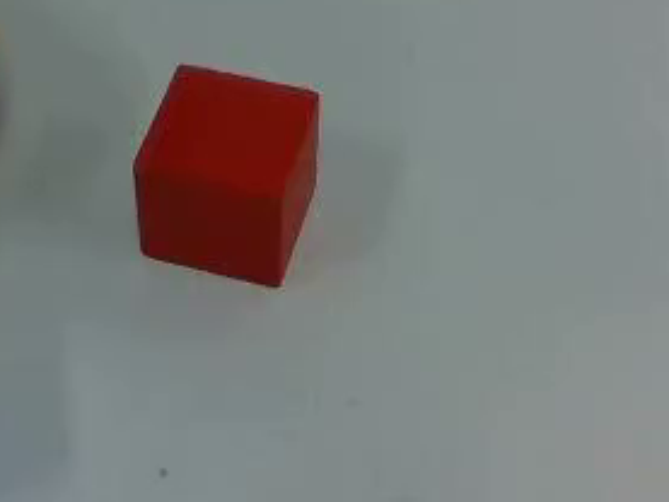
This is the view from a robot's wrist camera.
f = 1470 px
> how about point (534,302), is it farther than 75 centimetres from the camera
no
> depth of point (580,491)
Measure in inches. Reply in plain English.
The distance from the camera to point (580,491) is 17.8 inches.
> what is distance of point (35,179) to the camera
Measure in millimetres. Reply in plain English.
Point (35,179) is at a depth of 519 millimetres.
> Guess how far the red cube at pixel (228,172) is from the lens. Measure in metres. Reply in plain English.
The red cube at pixel (228,172) has a depth from the camera of 0.460 metres.
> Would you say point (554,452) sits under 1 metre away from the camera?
yes
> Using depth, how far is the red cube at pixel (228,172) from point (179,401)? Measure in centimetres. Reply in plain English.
The vector from the red cube at pixel (228,172) to point (179,401) has a length of 7.4 centimetres.
